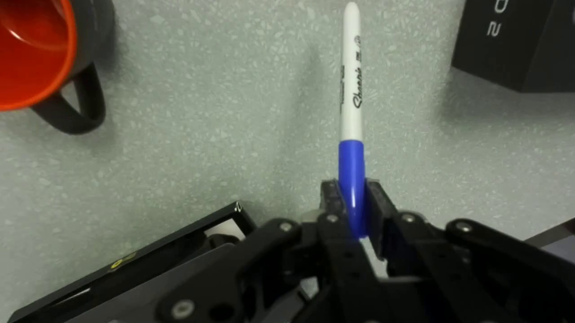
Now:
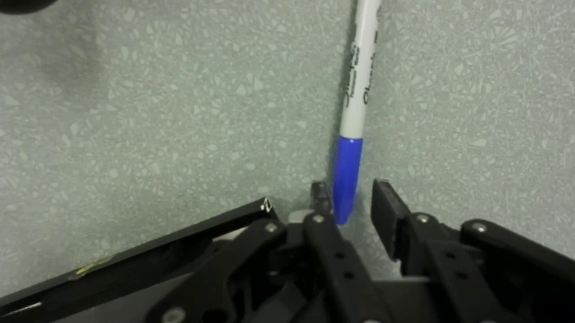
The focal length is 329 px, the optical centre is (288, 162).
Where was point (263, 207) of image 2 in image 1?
[236, 209]
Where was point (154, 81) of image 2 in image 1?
[154, 139]
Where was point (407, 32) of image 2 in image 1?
[312, 95]
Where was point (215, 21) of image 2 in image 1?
[192, 100]
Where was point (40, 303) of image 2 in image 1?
[89, 289]
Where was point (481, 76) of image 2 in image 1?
hidden
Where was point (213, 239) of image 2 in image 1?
[206, 234]
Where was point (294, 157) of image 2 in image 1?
[252, 174]
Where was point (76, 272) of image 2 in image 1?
[111, 266]
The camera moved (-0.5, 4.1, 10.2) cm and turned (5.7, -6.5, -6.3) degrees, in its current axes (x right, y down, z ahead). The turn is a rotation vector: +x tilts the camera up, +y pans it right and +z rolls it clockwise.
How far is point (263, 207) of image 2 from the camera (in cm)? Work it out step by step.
In image 1: (236, 209)
Lens distortion: small
Corrected for the turn = (236, 209) rotated by (-5.7, 6.5, 6.3) degrees = (266, 238)
Disparity in y = 238 - 207 = 31 px
Pixels from centre = 238 - 162 = 76 px
Depth = (focal length * move down - pixels from centre * move ahead) / disparity = (329 * 4.1 - 76 * 10.2) / 31 = (1348.9 - 775.2) / 31 = 573.7 / 31 = 18.5 cm
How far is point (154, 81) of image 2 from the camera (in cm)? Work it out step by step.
In image 1: (154, 139)
Lens distortion: small
Corrected for the turn = (154, 139) rotated by (-5.7, 6.5, 6.3) degrees = (198, 160)
Disparity in y = 160 - 81 = 79 px
Pixels from centre = 160 - 162 = -2 px
Depth = (focal length * move down - pixels from centre * move ahead) / disparity = (329 * 4.1 - (-2) * 10.2) / 79 = (1348.9 - (-20.4)) / 79 = 1369.3 / 79 = 17.3 cm
